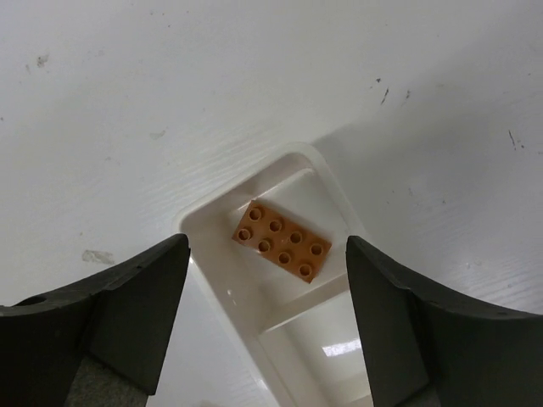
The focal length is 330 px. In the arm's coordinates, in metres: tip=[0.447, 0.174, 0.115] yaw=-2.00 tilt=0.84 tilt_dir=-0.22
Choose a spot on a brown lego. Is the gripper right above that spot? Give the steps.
Brown lego: pixel (265, 231)
Where the gripper would land: (298, 222)
Error right in the image ≈ -0.023 m
Error up in the image ≈ -0.006 m
Image right, in the arm's axes = (cos(yaw), sin(yaw)) = (cos(-2.00), sin(-2.00)) = (-0.416, -0.909)
Image up, in the arm's axes = (-sin(yaw), cos(yaw)) = (0.909, -0.416)
Move = error right × image right + error up × image up = -0.023 × (-0.416, -0.909) + (-0.006) × (0.909, -0.416) = (0.004, 0.023) m
Target = tip + move = (0.447, 0.174) + (0.004, 0.023) = (0.451, 0.197) m
Length of the move = √(0.004² + 0.023²) = 0.023 m
Lined up (within 0.02 m)? 0.023 ≥ 0.02, so no
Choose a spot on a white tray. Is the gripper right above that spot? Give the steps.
White tray: pixel (293, 341)
Where the gripper would land: (298, 222)
Error right in the image ≈ -0.006 m
Error up in the image ≈ -0.092 m
Image right, in the arm's axes = (cos(yaw), sin(yaw)) = (cos(-2.00), sin(-2.00)) = (-0.416, -0.909)
Image up, in the arm's axes = (-sin(yaw), cos(yaw)) = (0.909, -0.416)
Move = error right × image right + error up × image up = -0.006 × (-0.416, -0.909) + (-0.092) × (0.909, -0.416) = (-0.081, 0.044) m
Target = tip + move = (0.447, 0.174) + (-0.081, 0.044) = (0.366, 0.218) m
Length of the move = √((-0.081)² + 0.044²) = 0.092 m
Lined up (within 0.02 m)? 0.092 ≥ 0.02, so no
